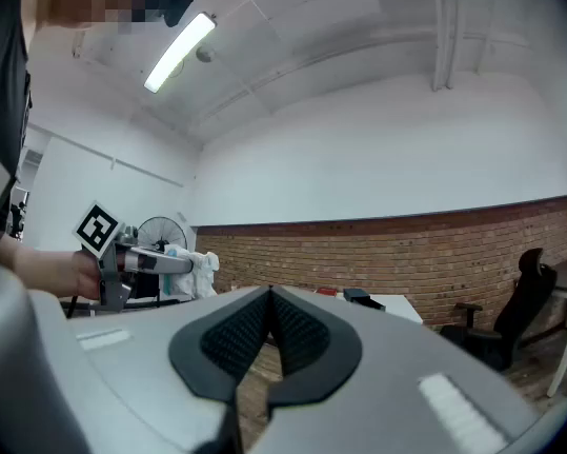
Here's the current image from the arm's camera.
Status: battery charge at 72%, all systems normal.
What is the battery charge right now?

72%

From the camera's point of view, which is nearer: the point at pixel 196,269 or point 158,158? Reply in plain English.

The point at pixel 196,269 is nearer the lens.

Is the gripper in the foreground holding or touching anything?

No, the gripper doesn't appear to be holding anything.

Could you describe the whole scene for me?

This is a wide-angle view of a tall room with white upper walls, a brick lower wall and a lit ceiling light. Grey and black gripper parts fill the foreground, while on the left a person's arm is near another device with a black and white square marker. A fan stands in the background, and a black office chair is on the right.

Say the depth of point 231,250. I need it in metres. Reply in plain English.

Roughly 2.17m from the viewpoint.

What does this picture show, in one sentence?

It shows a gripper's view of a high-ceilinged room with a brick lower wall, a fan, a black office chair and a person's arm beside a device carrying a square marker.

